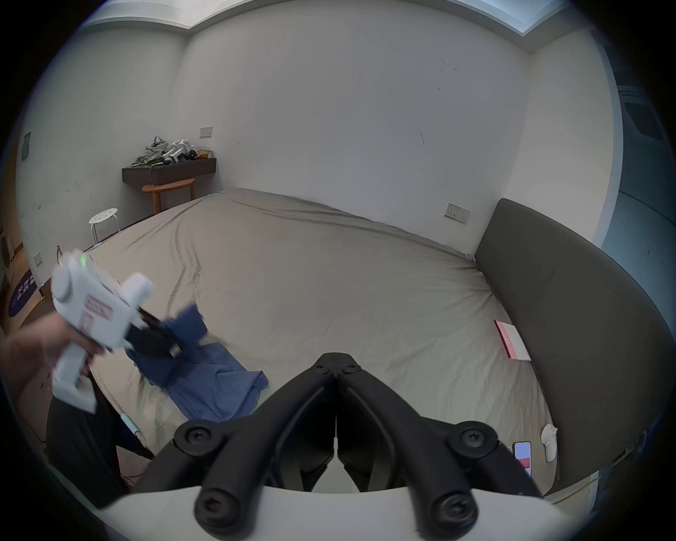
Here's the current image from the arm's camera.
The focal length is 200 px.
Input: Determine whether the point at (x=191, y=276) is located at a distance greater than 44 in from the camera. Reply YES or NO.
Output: NO.
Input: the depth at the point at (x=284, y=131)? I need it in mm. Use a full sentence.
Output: Relative to the camera, the point at (x=284, y=131) sits at a depth of 1178 mm.
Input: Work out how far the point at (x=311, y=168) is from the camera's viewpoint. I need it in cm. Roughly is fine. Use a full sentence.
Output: The point at (x=311, y=168) is at a depth of 128 cm.
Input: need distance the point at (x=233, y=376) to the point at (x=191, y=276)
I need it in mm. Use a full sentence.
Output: The straight-line distance between the point at (x=233, y=376) and the point at (x=191, y=276) is 389 mm.
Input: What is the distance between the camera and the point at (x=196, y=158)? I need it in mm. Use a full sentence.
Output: Relative to the camera, the point at (x=196, y=158) sits at a depth of 1224 mm.
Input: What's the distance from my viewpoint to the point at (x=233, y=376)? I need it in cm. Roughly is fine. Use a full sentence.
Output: The camera sees the point at (x=233, y=376) at a depth of 32 cm.
